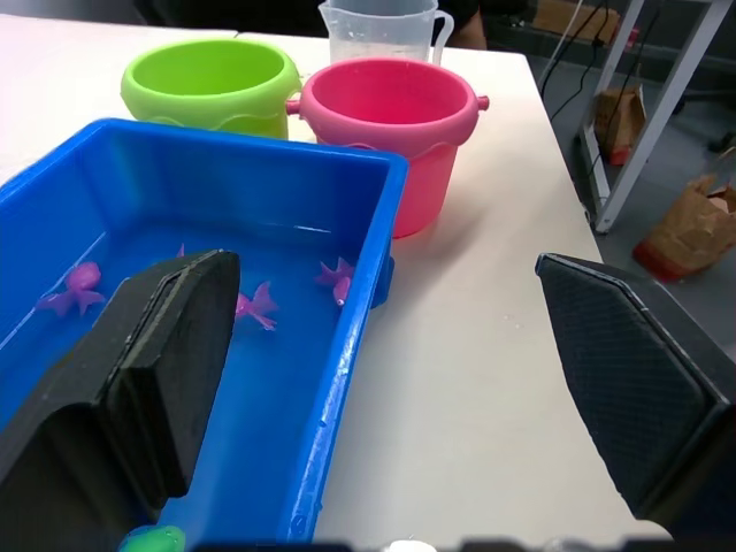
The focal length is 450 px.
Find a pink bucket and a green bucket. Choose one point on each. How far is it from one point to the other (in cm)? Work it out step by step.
Pink bucket: pixel (409, 108), depth ≈ 33.8 cm
Green bucket: pixel (228, 81), depth ≈ 36.0 cm
Gap across the image ≈ 14.7 cm
Depth gap = 36.0 − 33.8 = 2.2 cm
Distance = √(gap across the image² + depth gap²) = √(14.7² + 2.2²) = 14.9 cm
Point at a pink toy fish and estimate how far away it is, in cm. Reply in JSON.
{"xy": [83, 278], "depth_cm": 25.1}
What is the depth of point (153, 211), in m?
0.303
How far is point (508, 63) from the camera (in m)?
0.585
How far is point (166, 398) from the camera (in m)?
0.061
